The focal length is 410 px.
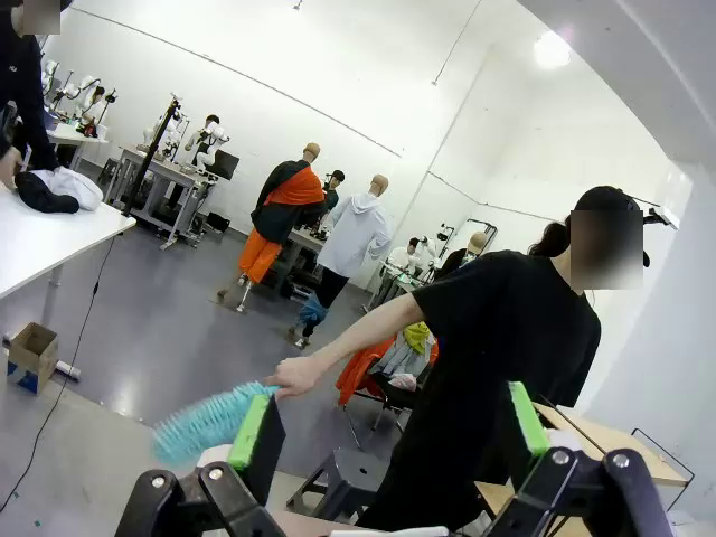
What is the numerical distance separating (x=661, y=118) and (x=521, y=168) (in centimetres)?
418.3

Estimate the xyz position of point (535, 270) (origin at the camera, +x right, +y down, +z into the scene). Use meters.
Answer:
(0.398, -0.011, 0.859)

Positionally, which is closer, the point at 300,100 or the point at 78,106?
the point at 78,106

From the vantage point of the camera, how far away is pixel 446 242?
19.754 ft

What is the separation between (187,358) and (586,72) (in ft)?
20.22

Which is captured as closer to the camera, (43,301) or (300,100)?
(43,301)

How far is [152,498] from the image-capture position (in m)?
0.08

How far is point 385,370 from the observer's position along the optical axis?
2.70m

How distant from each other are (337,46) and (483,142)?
8.900 ft

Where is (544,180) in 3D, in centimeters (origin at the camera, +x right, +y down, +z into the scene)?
(257.4, -131.9, 514.7)

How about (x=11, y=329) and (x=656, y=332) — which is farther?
(x=656, y=332)

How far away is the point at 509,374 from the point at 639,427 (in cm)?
220.4

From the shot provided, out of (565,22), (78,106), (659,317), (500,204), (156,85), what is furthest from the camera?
(500,204)

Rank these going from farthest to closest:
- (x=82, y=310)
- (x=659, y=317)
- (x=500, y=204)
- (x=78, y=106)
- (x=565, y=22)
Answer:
(x=500, y=204)
(x=78, y=106)
(x=82, y=310)
(x=659, y=317)
(x=565, y=22)

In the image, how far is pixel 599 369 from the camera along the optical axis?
1.98m

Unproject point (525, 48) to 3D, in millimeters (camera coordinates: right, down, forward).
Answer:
(2730, -3737, 5557)

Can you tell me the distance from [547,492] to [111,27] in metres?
6.98

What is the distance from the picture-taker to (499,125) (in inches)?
234.84

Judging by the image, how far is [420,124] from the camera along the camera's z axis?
5.74m

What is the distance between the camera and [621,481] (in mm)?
74

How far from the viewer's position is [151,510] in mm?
74

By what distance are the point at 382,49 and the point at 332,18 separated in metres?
0.88

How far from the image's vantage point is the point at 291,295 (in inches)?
177.90
